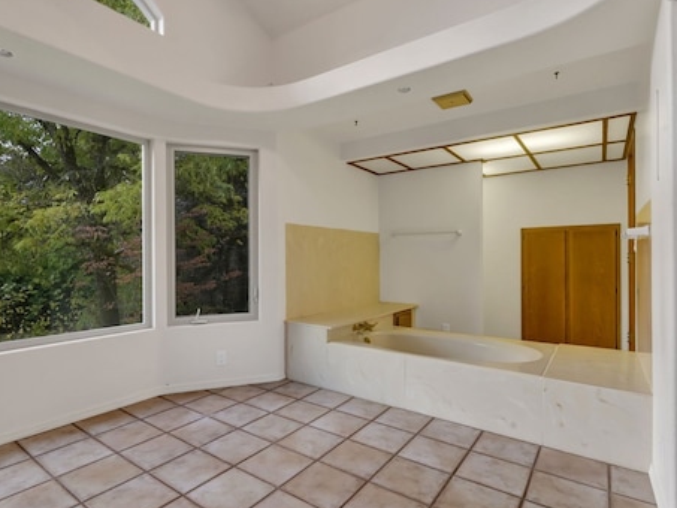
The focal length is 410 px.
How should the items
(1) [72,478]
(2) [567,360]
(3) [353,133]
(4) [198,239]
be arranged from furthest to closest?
(3) [353,133]
(4) [198,239]
(2) [567,360]
(1) [72,478]

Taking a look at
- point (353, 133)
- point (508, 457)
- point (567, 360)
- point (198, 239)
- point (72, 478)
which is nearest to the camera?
point (72, 478)

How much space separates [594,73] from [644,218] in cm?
110

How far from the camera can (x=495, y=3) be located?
2.96 meters

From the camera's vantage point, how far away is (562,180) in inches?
210

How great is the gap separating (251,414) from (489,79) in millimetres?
2840

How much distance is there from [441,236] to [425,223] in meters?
0.25

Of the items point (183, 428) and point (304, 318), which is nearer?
point (183, 428)

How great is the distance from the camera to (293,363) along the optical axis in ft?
12.4

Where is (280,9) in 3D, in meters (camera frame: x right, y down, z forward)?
(-0.55, -2.26, 3.77)

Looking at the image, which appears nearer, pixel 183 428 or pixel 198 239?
pixel 183 428

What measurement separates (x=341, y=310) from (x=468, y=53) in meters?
2.87

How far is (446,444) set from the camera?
8.44 feet

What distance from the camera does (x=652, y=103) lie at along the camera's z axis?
229 cm

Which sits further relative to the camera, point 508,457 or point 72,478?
point 508,457

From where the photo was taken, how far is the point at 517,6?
2.26 m

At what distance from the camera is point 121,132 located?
3.07 meters

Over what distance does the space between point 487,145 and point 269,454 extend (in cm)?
342

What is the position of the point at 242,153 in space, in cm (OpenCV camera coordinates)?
(-90, -93, 372)

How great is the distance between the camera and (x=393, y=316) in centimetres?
468

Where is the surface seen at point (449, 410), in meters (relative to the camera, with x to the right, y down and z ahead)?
(0.77, 1.11, 2.93)

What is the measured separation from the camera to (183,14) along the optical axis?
3182 mm

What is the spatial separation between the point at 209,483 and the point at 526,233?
4.91 metres
